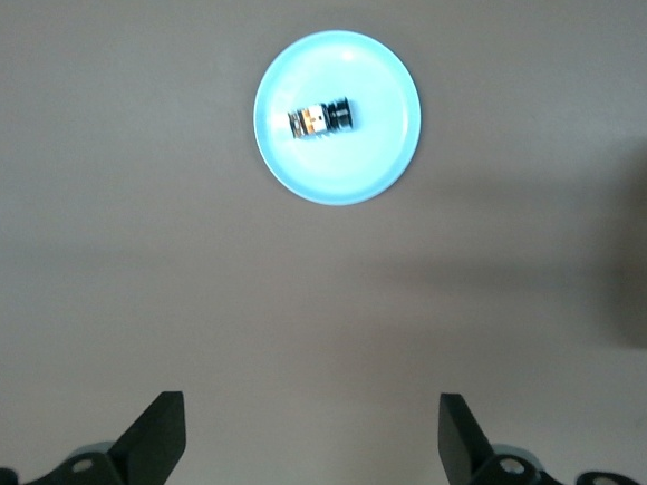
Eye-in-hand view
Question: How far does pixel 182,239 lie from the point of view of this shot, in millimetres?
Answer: It's about 547 millimetres away.

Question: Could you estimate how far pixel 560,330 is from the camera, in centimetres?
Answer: Roughly 52.5 centimetres.

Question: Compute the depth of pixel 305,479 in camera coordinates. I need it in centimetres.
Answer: Close to 60.7 centimetres.

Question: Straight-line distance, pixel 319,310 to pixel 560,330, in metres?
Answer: That's roughly 0.303 metres.

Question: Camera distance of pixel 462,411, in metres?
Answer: Depth: 0.131 metres.

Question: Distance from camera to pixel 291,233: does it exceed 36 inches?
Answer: no

